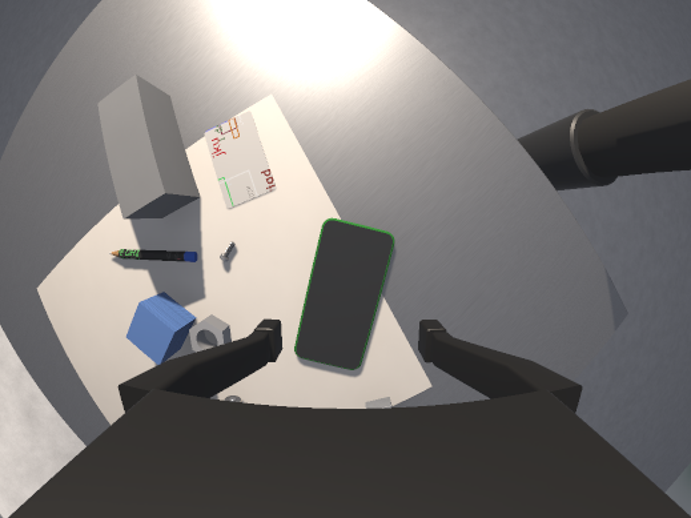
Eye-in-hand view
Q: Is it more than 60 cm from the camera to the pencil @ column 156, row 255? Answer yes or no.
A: No.
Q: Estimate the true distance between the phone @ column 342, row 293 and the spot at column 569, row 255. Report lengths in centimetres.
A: It's about 25.5 cm.
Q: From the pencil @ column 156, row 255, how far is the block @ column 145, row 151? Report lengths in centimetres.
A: Straight line: 11.5 cm.
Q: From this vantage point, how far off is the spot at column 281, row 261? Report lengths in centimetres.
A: 30.2 cm or so.
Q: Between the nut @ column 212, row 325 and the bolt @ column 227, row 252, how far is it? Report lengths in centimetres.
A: Close to 7.4 cm.
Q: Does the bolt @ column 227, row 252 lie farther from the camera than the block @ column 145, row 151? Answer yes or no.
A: Yes.
